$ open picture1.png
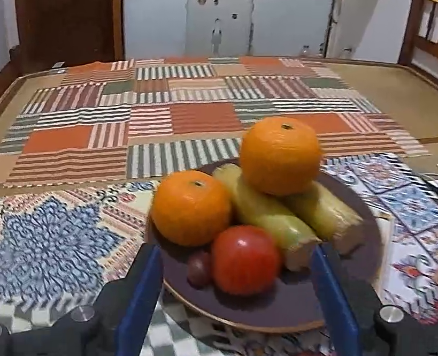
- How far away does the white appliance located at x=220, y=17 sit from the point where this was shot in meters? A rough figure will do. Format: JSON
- {"result_m": 1.62}
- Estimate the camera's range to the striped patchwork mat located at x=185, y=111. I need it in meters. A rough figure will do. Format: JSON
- {"result_m": 0.90}
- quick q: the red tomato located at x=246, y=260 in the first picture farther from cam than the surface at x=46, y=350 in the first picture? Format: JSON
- {"result": true}
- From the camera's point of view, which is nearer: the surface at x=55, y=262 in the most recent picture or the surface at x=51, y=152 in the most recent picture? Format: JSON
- {"result": "surface at x=55, y=262 in the most recent picture"}
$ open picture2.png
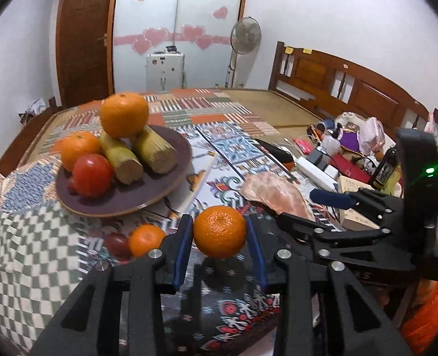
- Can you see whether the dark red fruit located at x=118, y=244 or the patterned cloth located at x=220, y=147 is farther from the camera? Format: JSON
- {"result": "patterned cloth"}
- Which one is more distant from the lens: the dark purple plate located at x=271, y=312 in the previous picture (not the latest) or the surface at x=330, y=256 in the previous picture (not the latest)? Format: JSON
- {"result": "dark purple plate located at x=271, y=312 in the previous picture (not the latest)"}
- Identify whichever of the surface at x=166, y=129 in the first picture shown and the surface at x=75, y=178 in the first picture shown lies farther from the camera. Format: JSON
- {"result": "surface at x=166, y=129 in the first picture shown"}
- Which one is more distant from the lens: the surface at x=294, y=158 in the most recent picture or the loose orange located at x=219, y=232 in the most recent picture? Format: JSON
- {"result": "surface at x=294, y=158 in the most recent picture"}
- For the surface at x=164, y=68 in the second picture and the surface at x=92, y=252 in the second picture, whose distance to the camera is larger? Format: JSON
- {"result": "surface at x=164, y=68 in the second picture"}
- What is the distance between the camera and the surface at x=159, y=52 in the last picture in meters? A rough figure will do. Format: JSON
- {"result_m": 1.40}
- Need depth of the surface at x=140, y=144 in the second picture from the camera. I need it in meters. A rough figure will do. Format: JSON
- {"result_m": 0.21}
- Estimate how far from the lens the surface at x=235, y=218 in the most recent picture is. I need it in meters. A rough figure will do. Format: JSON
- {"result_m": 0.12}
